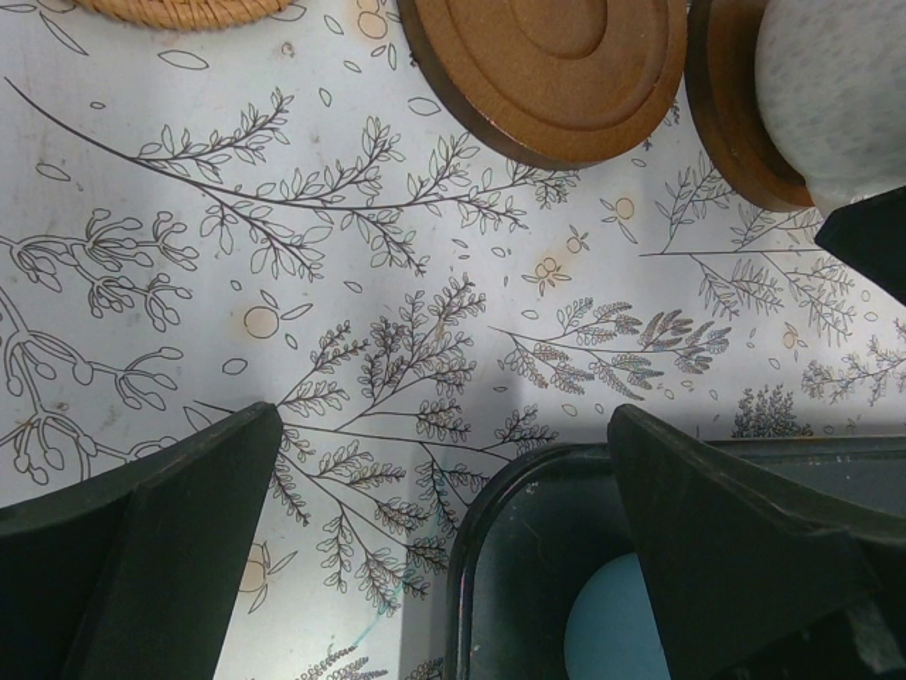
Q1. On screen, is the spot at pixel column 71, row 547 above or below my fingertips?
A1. Below

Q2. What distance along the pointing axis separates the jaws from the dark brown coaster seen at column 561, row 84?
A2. 99 millimetres

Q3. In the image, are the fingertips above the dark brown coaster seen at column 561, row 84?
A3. No

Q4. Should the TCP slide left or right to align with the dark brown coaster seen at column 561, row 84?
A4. Right

